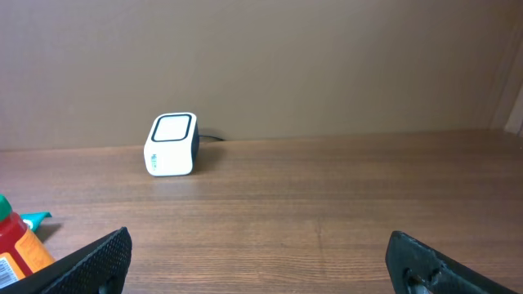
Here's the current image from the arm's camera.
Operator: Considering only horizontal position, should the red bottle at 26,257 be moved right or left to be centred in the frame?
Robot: right
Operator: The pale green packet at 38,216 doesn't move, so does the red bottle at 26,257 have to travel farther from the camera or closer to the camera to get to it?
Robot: farther
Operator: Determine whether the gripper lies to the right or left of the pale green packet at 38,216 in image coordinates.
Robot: right
